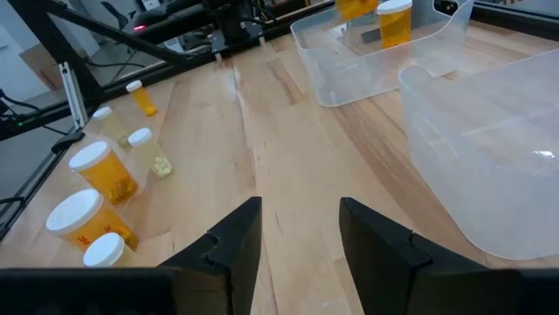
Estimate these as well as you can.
Q: Which vertical direction in the frame gets the small pale bottle at (148, 151) over to the white cap at (76, 209)?
A: down
Q: If the camera stays put, does the small pale bottle at (148, 151) need to go right or left to end up horizontally centred?
A: right
Q: is the small pale bottle at (148, 151) less than 5.5 cm across
A: yes
